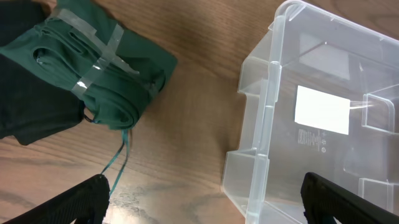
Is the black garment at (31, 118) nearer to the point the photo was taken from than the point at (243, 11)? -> yes
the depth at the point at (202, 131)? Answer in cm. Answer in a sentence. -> In camera coordinates, the point at (202, 131) has a depth of 32.7 cm.
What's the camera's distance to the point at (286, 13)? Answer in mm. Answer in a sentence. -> The point at (286, 13) appears at a camera distance of 240 mm.
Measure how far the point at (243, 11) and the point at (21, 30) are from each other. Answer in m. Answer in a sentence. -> A string stretched from the point at (243, 11) to the point at (21, 30) would measure 0.345 m.
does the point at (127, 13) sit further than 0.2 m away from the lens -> yes
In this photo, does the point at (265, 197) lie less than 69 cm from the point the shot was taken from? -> yes
